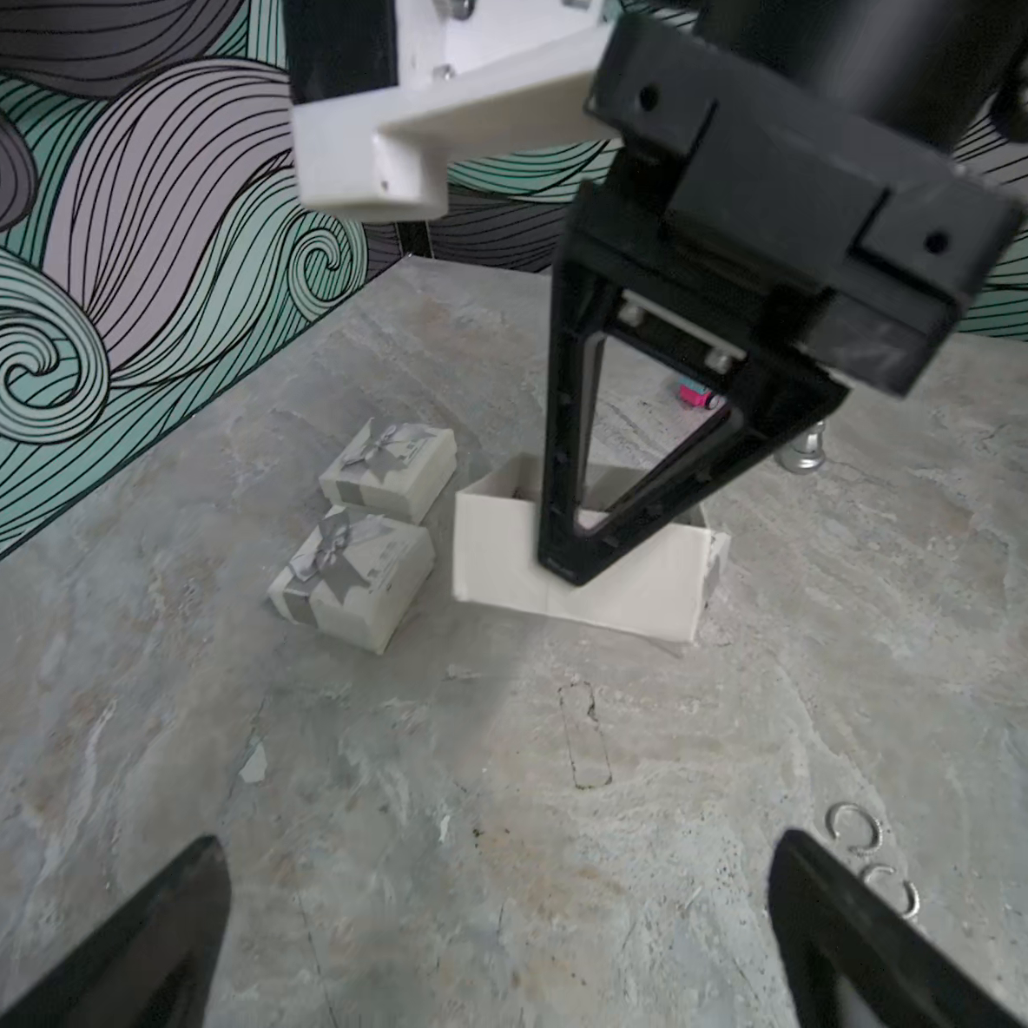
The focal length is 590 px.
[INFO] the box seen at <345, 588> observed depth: 35.2 cm
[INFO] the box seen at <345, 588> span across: 7.7 cm
